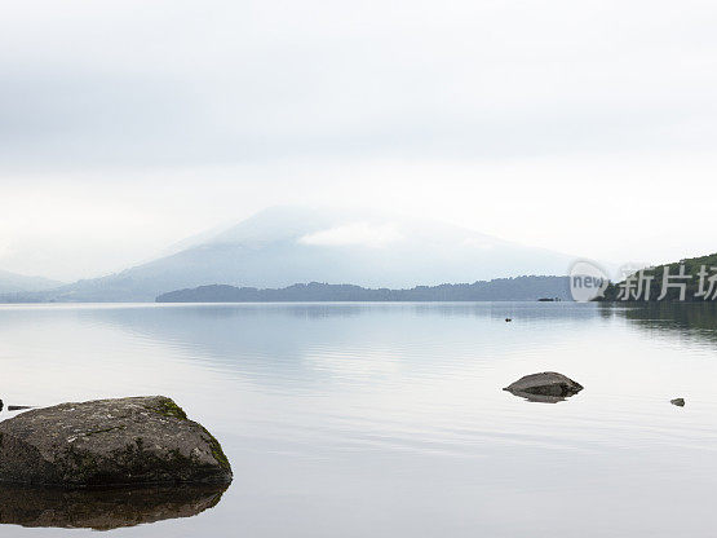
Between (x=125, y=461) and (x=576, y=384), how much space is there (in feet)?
92.2

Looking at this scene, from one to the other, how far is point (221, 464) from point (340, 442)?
6764 mm

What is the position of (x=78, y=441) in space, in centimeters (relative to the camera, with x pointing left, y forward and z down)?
(719, 2104, 443)

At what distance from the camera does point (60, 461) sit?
67.9 feet

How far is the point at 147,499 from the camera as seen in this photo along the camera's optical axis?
19.6 meters

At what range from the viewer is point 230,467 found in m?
22.6

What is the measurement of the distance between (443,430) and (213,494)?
12.4 m

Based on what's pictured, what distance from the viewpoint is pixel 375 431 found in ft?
99.9

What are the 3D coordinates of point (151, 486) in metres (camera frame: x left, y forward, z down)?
(5.25, 20.86, 5.54)

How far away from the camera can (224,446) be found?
2717 cm

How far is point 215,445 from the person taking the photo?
22217 millimetres

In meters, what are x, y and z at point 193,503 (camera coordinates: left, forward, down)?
(3.85, 19.16, 5.47)

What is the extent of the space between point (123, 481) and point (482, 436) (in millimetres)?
13096

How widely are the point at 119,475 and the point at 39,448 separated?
2144 mm

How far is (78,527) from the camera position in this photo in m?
17.2

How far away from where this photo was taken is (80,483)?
20636 mm

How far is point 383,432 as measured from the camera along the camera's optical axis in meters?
30.1

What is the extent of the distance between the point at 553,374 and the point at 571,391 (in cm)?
137
